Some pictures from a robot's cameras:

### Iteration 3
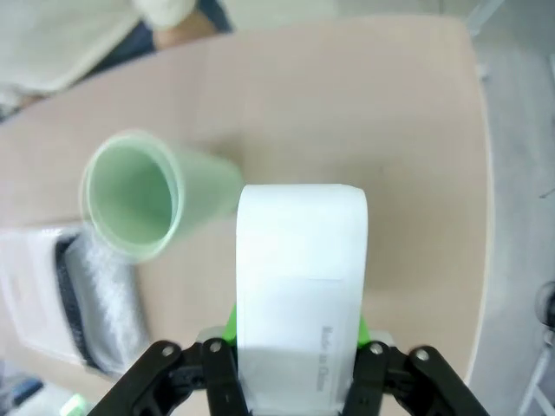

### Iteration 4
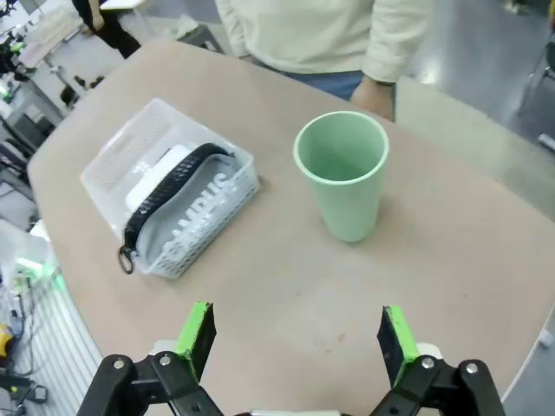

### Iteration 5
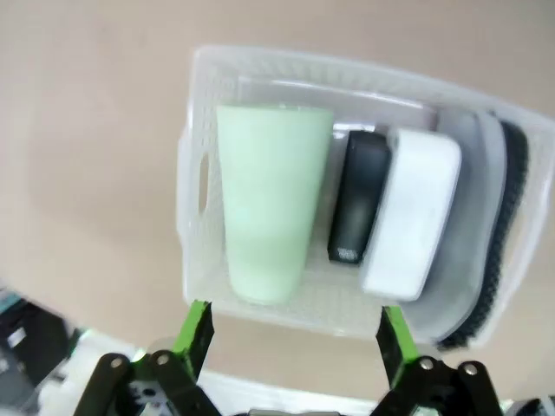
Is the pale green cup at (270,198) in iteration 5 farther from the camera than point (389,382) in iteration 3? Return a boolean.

true

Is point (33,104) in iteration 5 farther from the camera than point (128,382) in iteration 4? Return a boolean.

true

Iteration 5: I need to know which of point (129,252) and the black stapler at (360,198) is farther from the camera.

point (129,252)

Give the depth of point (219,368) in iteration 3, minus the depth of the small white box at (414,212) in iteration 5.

-4.9 inches

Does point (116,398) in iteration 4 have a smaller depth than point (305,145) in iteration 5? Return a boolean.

true

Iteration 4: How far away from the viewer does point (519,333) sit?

9.7 inches

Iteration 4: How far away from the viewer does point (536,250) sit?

10.8 inches

